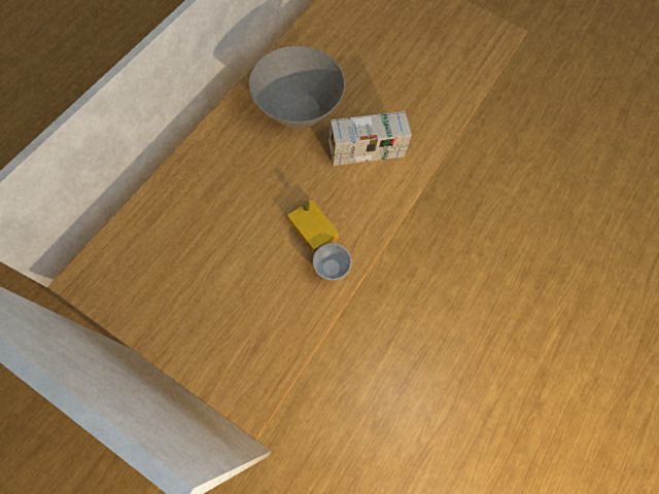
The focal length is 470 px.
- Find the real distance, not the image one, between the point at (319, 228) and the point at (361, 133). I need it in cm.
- approximately 26 cm
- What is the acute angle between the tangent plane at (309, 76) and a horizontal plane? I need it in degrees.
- approximately 60 deg
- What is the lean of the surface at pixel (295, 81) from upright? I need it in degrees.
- approximately 31 deg
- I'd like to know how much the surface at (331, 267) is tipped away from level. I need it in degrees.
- approximately 1 deg
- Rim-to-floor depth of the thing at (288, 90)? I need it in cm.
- approximately 11 cm
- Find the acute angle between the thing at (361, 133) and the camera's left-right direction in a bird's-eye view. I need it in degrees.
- approximately 10 deg
